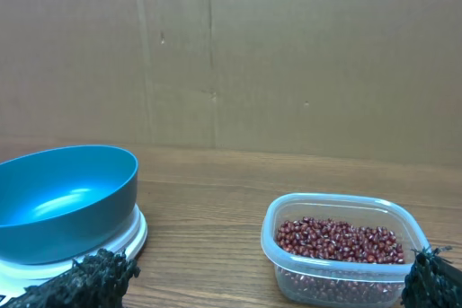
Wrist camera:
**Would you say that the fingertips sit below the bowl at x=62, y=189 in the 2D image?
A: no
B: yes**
B: yes

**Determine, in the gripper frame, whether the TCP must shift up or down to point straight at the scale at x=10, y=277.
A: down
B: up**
A: down

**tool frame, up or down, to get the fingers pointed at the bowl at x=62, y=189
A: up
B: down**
B: down

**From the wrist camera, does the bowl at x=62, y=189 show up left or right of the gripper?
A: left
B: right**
A: left

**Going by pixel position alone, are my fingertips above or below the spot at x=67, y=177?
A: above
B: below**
B: below

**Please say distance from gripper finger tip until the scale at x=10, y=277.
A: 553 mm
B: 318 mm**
B: 318 mm

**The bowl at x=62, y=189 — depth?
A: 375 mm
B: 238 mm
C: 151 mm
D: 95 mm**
A: 375 mm

